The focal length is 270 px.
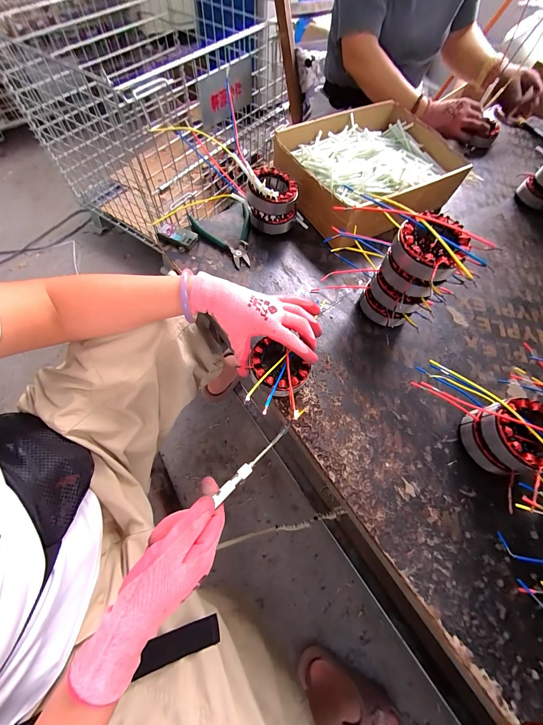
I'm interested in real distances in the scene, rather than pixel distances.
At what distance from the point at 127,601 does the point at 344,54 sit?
1.10 meters

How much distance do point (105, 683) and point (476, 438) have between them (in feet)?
1.46

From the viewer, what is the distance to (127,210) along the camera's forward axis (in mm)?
1047

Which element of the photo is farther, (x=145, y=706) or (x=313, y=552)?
(x=313, y=552)

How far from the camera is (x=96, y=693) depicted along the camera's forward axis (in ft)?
0.65

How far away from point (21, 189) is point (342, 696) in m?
2.34

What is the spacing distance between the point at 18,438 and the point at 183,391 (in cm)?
21.5

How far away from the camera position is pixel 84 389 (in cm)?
36.3

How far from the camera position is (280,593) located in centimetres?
72.5

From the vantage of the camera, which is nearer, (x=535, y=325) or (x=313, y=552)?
(x=535, y=325)

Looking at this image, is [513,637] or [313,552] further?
[313,552]

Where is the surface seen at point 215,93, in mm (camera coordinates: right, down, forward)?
(-170, -817, 819)

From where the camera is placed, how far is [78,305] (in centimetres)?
32.3

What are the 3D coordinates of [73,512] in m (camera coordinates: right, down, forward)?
(-0.237, 0.179, 0.323)

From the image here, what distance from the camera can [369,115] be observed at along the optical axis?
0.58 meters

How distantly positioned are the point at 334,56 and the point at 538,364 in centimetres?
90.9

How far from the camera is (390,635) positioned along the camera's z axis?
70.1cm

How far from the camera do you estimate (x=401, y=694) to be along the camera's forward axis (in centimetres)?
65.0

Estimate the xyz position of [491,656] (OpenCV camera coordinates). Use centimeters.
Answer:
(23.1, 30.9, 28.4)

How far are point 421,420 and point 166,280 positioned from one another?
0.40m

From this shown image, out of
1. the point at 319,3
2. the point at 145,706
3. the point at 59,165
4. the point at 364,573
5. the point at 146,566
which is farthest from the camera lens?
the point at 59,165

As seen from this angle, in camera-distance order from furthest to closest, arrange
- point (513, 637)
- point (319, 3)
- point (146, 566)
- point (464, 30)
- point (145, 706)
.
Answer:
point (319, 3) > point (464, 30) > point (145, 706) > point (513, 637) > point (146, 566)

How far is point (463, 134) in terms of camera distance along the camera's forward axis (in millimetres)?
662
